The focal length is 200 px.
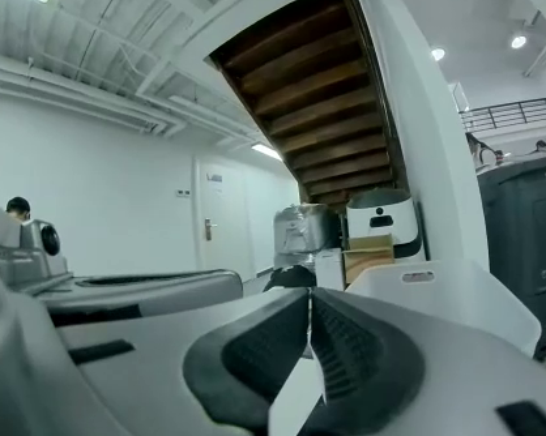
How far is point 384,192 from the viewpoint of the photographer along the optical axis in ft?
4.15

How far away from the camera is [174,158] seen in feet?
8.46

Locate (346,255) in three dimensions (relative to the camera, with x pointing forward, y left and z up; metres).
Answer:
(1.186, -0.458, -0.245)

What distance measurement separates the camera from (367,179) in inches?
88.85

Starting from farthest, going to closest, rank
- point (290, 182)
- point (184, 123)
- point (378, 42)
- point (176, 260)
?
point (290, 182) > point (176, 260) > point (184, 123) > point (378, 42)

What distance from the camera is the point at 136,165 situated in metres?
2.15

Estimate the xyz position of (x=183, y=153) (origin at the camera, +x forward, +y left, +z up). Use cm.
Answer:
(269.6, 130.7, 88.8)

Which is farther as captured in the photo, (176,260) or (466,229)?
(176,260)

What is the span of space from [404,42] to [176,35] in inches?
63.68

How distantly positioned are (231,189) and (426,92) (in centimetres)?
317.3

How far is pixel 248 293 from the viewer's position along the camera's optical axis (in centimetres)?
294.7

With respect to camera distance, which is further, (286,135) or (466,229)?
(286,135)

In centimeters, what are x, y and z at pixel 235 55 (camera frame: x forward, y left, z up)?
(141.6, 39.3, 140.6)

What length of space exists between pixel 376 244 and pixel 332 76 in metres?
1.44

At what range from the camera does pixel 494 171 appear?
1.569 ft

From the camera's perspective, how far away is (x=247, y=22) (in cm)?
102.6

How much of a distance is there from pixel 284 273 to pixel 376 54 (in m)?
2.12

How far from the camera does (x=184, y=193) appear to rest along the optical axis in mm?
2693

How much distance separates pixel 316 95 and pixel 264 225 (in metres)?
2.79

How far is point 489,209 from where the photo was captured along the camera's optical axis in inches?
21.04

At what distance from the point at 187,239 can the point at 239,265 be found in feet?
3.42

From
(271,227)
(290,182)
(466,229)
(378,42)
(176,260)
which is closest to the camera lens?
(466,229)

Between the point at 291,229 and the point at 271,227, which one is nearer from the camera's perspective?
the point at 291,229
